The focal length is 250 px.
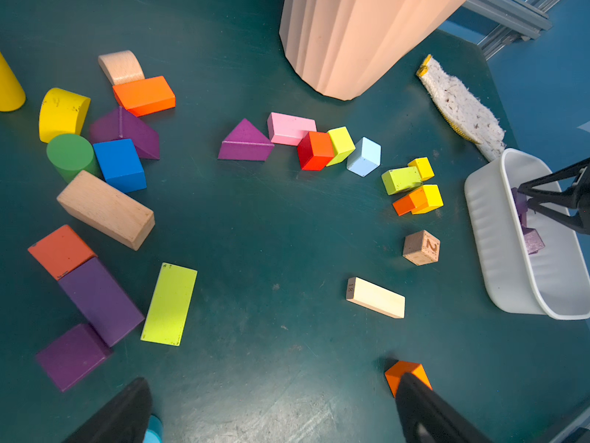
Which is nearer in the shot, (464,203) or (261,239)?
(261,239)

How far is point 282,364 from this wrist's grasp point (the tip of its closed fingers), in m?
0.159

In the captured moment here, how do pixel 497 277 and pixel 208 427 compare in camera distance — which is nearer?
pixel 208 427

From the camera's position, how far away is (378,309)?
11.32 inches

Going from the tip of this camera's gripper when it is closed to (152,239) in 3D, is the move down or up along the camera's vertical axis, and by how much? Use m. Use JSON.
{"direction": "up", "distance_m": 0.042}

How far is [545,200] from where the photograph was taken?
15.30 inches

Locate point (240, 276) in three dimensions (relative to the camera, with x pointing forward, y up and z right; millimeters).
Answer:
(238, -52, -55)

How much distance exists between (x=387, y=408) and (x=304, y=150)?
28.7 cm

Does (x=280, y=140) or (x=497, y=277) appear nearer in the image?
(x=280, y=140)

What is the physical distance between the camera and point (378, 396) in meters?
0.270

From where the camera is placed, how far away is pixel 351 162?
0.337 m

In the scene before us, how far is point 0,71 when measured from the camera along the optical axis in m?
0.171

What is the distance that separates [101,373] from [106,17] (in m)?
0.321

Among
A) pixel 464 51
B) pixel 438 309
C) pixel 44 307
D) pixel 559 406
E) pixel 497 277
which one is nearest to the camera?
pixel 44 307

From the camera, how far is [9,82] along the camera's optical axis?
0.590 ft

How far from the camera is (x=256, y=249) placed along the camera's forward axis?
0.254 metres

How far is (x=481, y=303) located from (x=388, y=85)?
13.95 inches

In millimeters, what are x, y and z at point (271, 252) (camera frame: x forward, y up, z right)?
(261, -32, -27)

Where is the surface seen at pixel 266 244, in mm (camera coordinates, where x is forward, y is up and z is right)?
(261, -24, -32)

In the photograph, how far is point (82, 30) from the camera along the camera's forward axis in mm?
238

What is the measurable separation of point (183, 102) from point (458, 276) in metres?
0.430

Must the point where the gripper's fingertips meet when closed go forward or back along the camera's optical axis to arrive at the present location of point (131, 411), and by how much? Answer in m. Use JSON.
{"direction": "back", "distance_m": 0.018}

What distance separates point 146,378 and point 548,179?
0.563 metres

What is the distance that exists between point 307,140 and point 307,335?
203mm

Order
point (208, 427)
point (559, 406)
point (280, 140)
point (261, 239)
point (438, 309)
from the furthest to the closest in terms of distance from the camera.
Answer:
point (559, 406), point (438, 309), point (280, 140), point (261, 239), point (208, 427)

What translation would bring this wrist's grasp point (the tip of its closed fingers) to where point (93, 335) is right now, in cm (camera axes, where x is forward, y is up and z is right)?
(6.8, -1.8, -13.5)

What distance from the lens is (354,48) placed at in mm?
298
